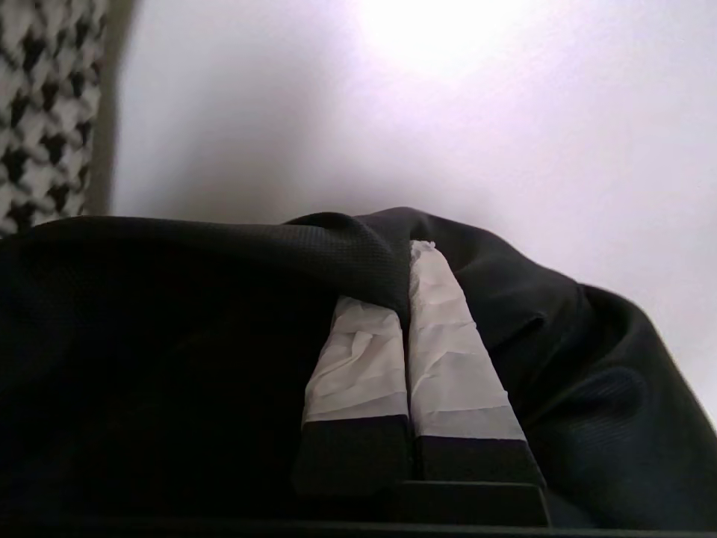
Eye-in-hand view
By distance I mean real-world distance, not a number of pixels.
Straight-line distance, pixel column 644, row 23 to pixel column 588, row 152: 6.8cm.
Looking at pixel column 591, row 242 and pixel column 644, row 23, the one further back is pixel column 591, row 242.
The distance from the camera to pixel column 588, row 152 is 28.1cm.
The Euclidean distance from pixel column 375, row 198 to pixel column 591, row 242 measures 13.9cm.
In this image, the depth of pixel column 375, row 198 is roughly 29.4cm.
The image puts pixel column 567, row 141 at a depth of 28.0cm.
